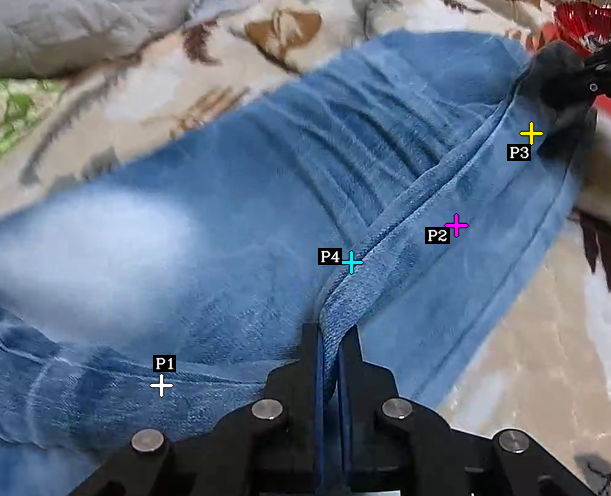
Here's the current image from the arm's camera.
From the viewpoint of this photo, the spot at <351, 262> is 0.137m away.
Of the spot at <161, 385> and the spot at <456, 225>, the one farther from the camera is the spot at <456, 225>.
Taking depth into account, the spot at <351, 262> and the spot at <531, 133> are 0.132m apart.
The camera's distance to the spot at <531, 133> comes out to 0.175m.
